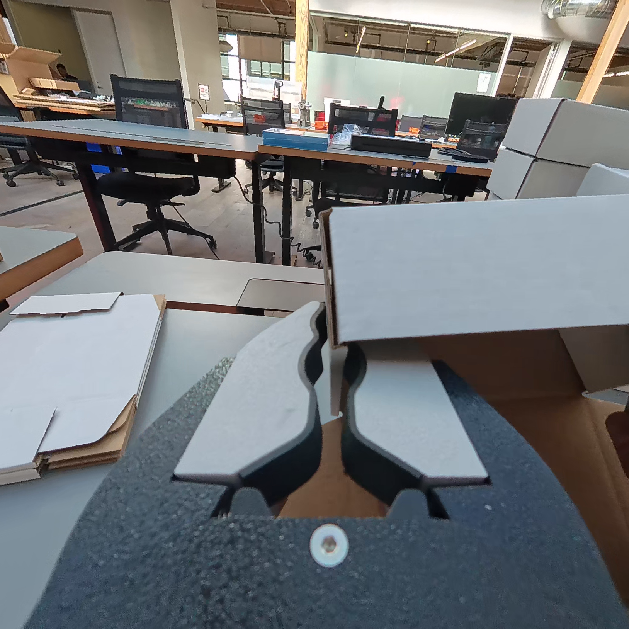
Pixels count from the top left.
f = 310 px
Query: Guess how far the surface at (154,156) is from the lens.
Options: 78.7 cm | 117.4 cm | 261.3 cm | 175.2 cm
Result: 175.2 cm
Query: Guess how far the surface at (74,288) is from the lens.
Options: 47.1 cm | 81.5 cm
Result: 47.1 cm
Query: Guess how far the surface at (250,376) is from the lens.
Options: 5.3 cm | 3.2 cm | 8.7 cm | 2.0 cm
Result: 8.7 cm
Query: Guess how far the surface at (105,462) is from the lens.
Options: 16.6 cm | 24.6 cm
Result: 24.6 cm
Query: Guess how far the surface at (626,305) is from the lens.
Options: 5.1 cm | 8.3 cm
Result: 8.3 cm
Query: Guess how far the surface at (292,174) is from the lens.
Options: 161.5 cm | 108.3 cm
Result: 161.5 cm
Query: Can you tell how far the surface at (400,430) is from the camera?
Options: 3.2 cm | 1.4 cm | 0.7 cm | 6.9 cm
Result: 6.9 cm
